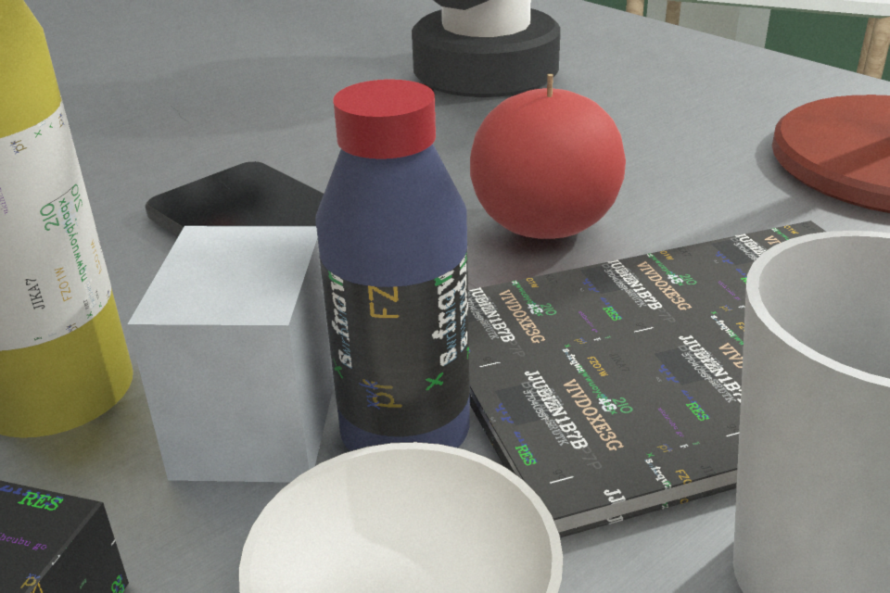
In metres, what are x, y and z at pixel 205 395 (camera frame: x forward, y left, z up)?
(0.300, 0.078, -0.032)

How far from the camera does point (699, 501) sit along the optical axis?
12.09 inches

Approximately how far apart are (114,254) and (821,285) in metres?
0.331

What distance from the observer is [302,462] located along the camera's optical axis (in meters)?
0.314

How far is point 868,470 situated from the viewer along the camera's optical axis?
215 millimetres

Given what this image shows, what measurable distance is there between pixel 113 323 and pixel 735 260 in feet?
0.870

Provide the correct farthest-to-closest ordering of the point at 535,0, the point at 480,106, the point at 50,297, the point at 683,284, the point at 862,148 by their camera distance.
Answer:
1. the point at 535,0
2. the point at 480,106
3. the point at 862,148
4. the point at 683,284
5. the point at 50,297

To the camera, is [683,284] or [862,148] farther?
[862,148]

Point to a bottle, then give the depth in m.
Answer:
(395, 272), 0.280 m

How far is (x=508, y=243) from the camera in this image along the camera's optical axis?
0.454 meters

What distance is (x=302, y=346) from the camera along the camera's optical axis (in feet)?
0.998

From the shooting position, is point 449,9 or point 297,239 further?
point 449,9

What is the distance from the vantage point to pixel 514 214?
428mm

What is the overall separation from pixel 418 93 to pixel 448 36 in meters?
0.357

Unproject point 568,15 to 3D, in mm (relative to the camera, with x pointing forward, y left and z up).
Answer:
(766, -102, 233)

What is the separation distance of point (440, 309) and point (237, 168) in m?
0.260

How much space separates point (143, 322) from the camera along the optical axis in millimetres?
286

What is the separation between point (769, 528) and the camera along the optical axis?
249 millimetres
